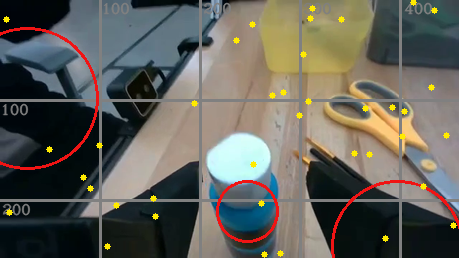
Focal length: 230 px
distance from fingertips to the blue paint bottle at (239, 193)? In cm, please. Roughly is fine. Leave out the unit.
2
